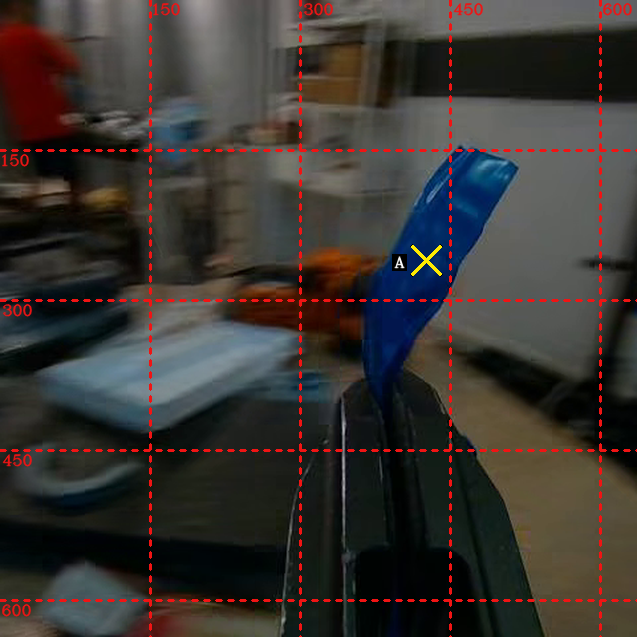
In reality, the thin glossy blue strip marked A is 0.01 m wide.
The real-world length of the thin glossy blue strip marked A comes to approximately 0.04 m.
